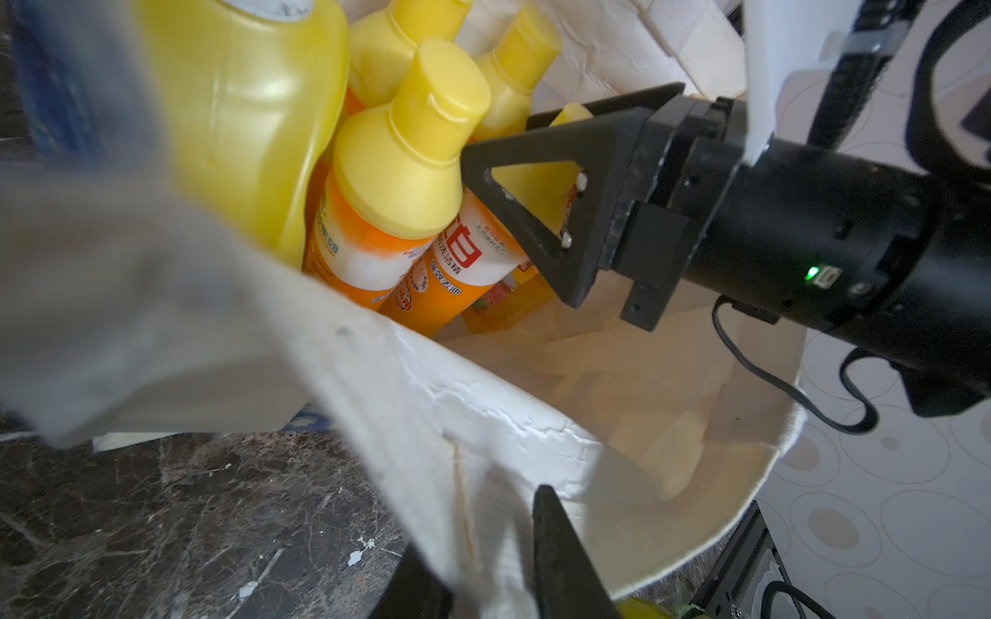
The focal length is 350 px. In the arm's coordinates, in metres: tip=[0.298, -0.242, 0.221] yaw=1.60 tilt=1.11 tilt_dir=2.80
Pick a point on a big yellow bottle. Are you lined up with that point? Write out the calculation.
Big yellow bottle: pixel (394, 181)
Going straight down, the gripper lands at: (314, 516)
Gap right in the picture ~ -0.040 m, ignoring height (the point only appears right of the landing spot because of the viewpoint)
Gap up in the picture ~ 0.097 m
Picture right, in the arm's axes = (cos(yaw), sin(yaw)) = (cos(1.60), sin(1.60)) = (-0.029, 1.000)
Picture up, in the arm's axes = (-sin(yaw), cos(yaw)) = (-1.000, -0.029)
Move = gap right * picture right + gap up * picture up = -0.040 * (-0.029, 1.000) + 0.097 * (-1.000, -0.029) = (-0.096, -0.043) m
Target = tip + move = (0.298, -0.242) + (-0.096, -0.043) = (0.202, -0.285) m
Distance to move = sqrt((-0.096)**2 + (-0.043)**2) = 0.105 m
Lined up (within 0.02 m)? 0.105 >= 0.02, so no
